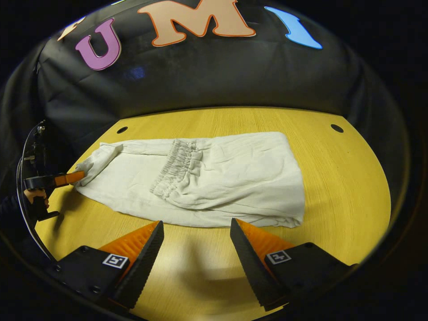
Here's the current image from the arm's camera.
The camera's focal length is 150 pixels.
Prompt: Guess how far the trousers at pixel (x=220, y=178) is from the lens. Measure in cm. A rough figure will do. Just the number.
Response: 24

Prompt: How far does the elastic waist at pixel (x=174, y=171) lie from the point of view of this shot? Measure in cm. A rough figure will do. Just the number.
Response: 24

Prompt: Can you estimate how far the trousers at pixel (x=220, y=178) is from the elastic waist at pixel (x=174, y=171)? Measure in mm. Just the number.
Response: 80

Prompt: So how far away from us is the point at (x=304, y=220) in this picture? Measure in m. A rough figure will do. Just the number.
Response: 0.18

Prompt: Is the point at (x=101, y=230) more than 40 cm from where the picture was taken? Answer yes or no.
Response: No.

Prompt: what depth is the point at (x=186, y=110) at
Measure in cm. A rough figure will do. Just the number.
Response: 56

